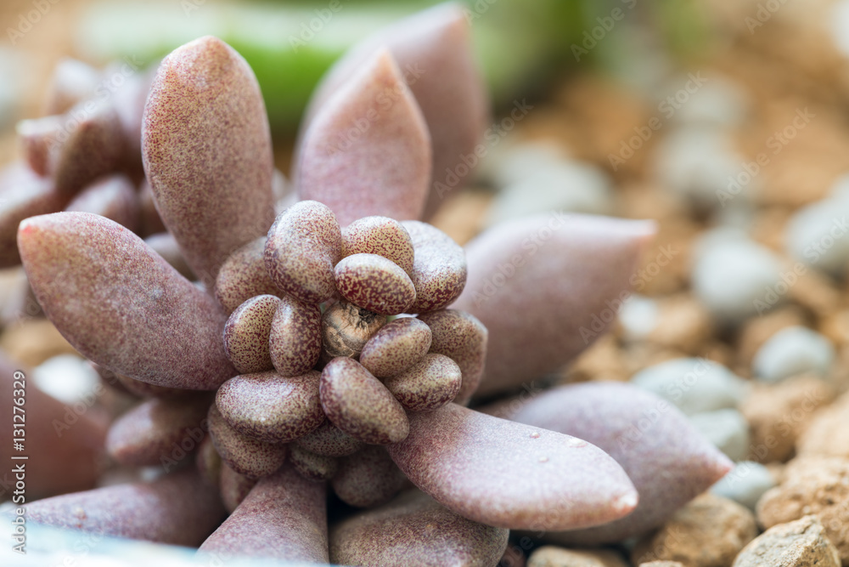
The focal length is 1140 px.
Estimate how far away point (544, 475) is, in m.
0.073
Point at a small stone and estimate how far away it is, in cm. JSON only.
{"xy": [693, 384], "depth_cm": 10.2}
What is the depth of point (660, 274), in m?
0.126
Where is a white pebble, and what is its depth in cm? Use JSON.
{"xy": [554, 192], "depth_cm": 13.0}
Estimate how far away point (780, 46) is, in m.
0.171
